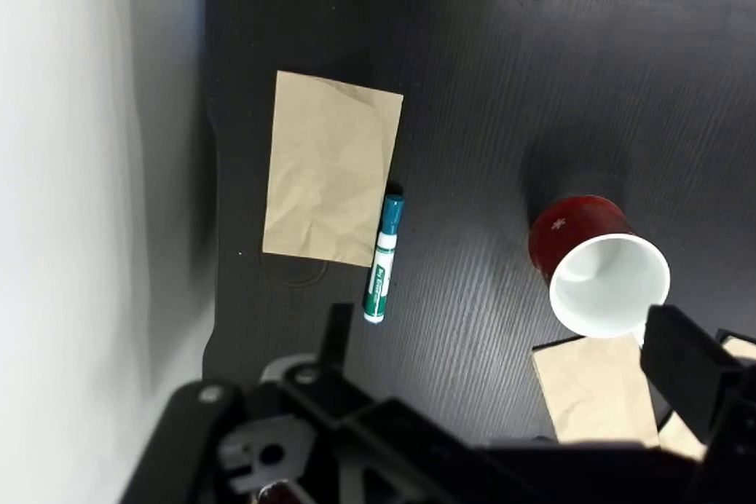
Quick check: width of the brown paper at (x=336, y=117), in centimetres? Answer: Roughly 10.5 centimetres
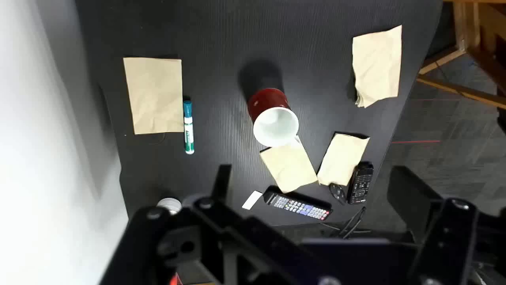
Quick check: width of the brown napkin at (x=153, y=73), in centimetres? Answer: Roughly 10.6 centimetres
